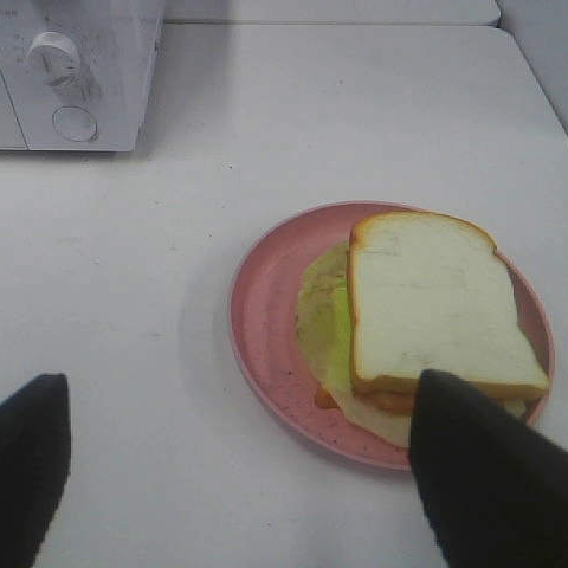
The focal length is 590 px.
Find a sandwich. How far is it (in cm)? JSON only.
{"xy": [413, 296], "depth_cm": 37.5}
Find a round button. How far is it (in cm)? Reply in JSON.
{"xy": [73, 123], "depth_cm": 49.3}
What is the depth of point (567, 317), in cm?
43.3
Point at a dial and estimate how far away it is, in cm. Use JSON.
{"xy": [53, 56], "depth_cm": 42.6}
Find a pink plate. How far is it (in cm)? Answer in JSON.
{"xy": [266, 283], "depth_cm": 43.7}
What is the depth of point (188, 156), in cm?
54.0
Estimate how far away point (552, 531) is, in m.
0.074
